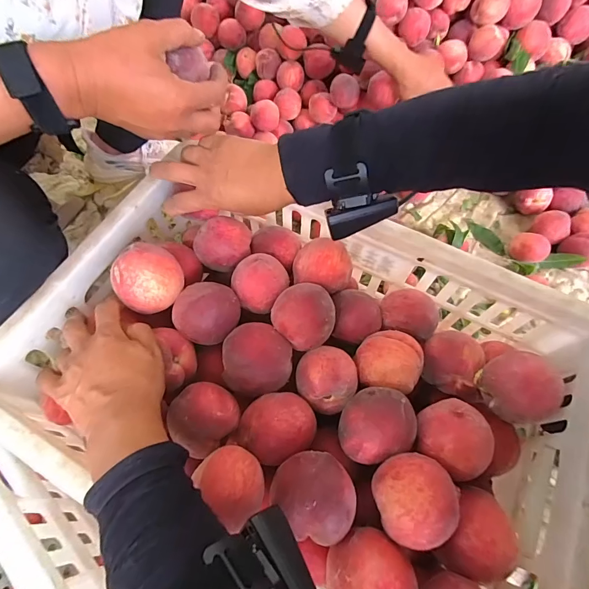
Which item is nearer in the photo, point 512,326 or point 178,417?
point 178,417

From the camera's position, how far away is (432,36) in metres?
0.781

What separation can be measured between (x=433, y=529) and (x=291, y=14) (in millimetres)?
729

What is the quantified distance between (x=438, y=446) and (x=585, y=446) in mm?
111

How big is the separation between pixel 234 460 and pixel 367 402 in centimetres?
12.6

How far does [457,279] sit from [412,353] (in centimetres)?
9.5

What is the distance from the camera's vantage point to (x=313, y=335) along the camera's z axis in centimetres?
36.0

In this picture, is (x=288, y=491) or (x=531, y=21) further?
(x=531, y=21)

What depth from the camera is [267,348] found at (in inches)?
13.73

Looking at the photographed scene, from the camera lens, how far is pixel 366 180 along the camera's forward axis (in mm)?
305

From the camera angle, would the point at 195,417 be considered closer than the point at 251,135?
Yes

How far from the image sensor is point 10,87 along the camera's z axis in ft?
0.849

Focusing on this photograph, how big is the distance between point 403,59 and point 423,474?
68.8 cm

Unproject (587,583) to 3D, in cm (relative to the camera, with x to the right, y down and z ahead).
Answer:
(19.9, 19.7, 24.3)

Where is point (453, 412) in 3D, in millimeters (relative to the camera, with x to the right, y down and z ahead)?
(144, 107, 323)

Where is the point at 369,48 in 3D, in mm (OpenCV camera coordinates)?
(133, -437, 636)

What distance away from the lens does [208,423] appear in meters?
0.320

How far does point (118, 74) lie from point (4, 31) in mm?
128

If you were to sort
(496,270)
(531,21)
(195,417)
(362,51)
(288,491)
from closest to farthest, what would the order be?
(288,491)
(195,417)
(496,270)
(362,51)
(531,21)

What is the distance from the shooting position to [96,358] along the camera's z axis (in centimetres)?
30.0

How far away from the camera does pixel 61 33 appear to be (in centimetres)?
34.4

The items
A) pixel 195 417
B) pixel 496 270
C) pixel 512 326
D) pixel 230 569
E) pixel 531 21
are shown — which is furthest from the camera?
pixel 531 21

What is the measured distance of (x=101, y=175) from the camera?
0.778 metres
